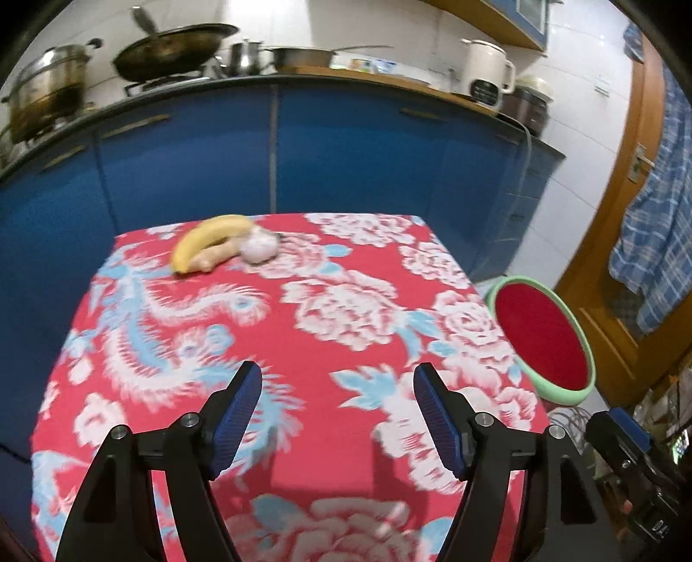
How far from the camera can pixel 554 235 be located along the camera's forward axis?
38.44 inches

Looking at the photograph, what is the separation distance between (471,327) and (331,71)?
0.512 metres

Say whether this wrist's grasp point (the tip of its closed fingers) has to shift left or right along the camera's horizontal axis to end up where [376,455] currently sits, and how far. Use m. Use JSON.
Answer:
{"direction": "right", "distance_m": 0.029}

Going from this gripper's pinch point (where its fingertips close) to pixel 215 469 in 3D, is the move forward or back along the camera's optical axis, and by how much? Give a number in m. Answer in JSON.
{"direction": "back", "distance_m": 0.070}

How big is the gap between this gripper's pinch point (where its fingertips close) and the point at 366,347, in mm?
133

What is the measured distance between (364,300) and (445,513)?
0.239m

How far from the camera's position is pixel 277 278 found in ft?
1.050

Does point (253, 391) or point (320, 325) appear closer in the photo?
point (253, 391)

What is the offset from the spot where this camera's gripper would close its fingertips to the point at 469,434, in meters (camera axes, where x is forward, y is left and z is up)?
(-0.062, -0.041, -0.009)

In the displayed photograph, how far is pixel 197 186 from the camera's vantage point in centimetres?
46.7

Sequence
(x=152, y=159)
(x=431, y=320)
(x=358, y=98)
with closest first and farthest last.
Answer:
(x=431, y=320)
(x=152, y=159)
(x=358, y=98)

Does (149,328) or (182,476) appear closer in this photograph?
(182,476)

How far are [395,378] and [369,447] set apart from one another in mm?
72

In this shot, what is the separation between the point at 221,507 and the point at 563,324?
0.576m

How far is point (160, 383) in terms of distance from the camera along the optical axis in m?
0.199

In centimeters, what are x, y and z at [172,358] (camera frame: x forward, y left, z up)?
(22.2, 16.5, -6.2)

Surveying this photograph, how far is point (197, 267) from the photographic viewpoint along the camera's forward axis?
0.990 feet

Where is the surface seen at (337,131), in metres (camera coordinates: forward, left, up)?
(0.504, 0.005, 0.359)

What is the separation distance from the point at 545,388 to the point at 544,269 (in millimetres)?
1183

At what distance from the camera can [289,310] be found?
11.21 inches

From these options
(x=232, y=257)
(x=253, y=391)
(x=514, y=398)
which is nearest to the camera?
(x=253, y=391)

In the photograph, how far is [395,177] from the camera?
2.112 ft

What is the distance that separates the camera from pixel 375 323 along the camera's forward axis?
28.4 centimetres

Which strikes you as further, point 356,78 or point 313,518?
point 356,78

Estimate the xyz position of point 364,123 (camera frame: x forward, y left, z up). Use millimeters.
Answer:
(510, -55, 388)

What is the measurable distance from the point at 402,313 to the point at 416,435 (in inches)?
5.57

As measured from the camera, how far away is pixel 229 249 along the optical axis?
33.2cm
